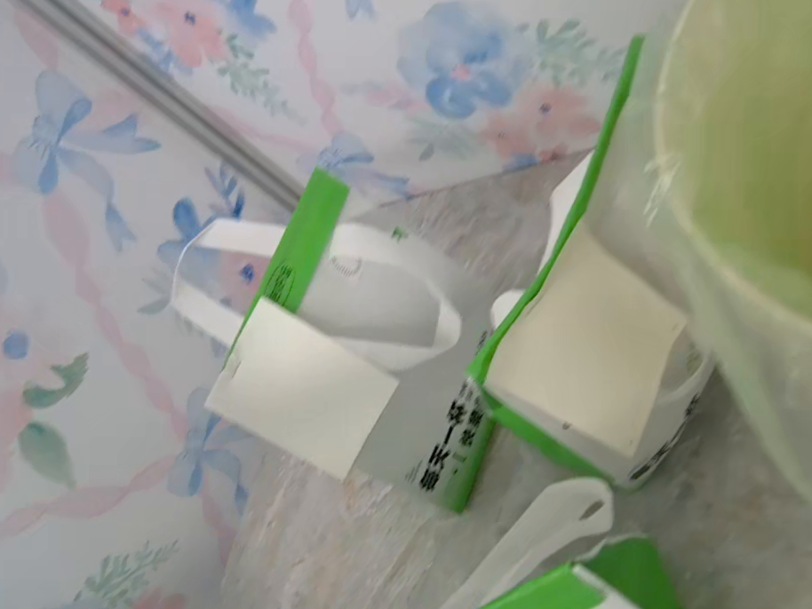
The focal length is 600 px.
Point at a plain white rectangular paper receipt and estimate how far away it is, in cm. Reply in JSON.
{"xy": [295, 389], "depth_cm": 47.2}
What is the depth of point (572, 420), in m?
0.343
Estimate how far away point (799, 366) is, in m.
0.184
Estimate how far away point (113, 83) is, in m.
0.761
